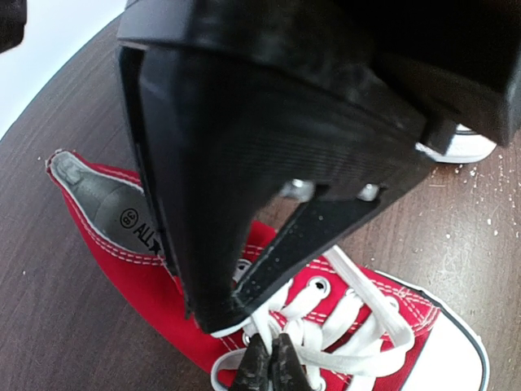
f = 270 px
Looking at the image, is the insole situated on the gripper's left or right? Relative to the gripper, the insole is on the left.
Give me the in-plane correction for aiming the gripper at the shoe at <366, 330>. The gripper is lined up with the shoe at <366, 330> once it moves 39 mm to the right and 0 mm up.
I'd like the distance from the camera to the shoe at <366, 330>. In camera coordinates, the shoe at <366, 330> has a depth of 97 mm.
